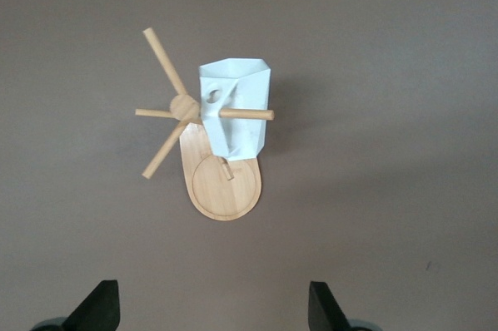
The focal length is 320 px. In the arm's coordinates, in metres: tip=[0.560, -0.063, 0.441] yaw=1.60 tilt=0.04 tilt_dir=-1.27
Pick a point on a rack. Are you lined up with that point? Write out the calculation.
Rack: pixel (224, 188)
Going straight down, the gripper lands at: (237, 189)
Offset right in the picture ≈ -0.023 m
Offset up in the picture ≈ 0.003 m
Picture right, in the arm's axes = (cos(yaw), sin(yaw)) = (cos(1.60), sin(1.60)) = (-0.029, 1.000)
Picture up, in the arm's axes = (-sin(yaw), cos(yaw)) = (-1.000, -0.029)
Move = offset right × picture right + offset up × picture up = -0.023 × (-0.029, 1.000) + 0.003 × (-1.000, -0.029) = (-0.002, -0.023) m
New position = tip + move = (0.560, -0.063) + (-0.002, -0.023) = (0.558, -0.086) m
Distance to move = √((-0.002)² + (-0.023)²) = 0.023 m
Lined up (within 0.02 m)? 0.023 ≥ 0.02, so no
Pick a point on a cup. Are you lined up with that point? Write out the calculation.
Cup: pixel (246, 138)
Going straight down, the gripper lands at: (237, 189)
Offset right in the picture ≈ 0.019 m
Offset up in the picture ≈ 0.088 m
Picture right, in the arm's axes = (cos(yaw), sin(yaw)) = (cos(1.60), sin(1.60)) = (-0.029, 1.000)
Picture up, in the arm's axes = (-sin(yaw), cos(yaw)) = (-1.000, -0.029)
Move = offset right × picture right + offset up × picture up = 0.019 × (-0.029, 1.000) + 0.088 × (-1.000, -0.029) = (-0.089, 0.016) m
New position = tip + move = (0.560, -0.063) + (-0.089, 0.016) = (0.471, -0.047) m
Distance to move = √((-0.089)² + 0.016²) = 0.090 m
Lined up (within 0.02 m)? 0.090 ≥ 0.02, so no
